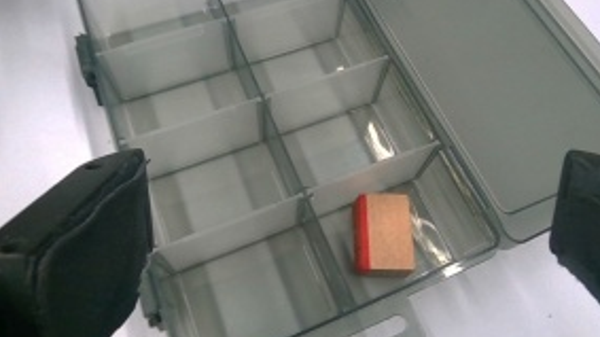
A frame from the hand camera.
Q: Give me the direct distance from the lid at <531, 96> to the wooden block at <382, 210>.
A: 0.12m
Q: How long is it, the wooden block at <382, 210>?
A: 0.04m
Q: How far is the box at <418, 113> from me, looking through this camera?
A: 0.21m
Q: Can you tell me whether the wooden block at <382, 210> or the lid at <531, 96> is closer to the camera?
A: the wooden block
Q: Would the wooden block at <382, 210> go between two walls 0.059m apart?
A: yep
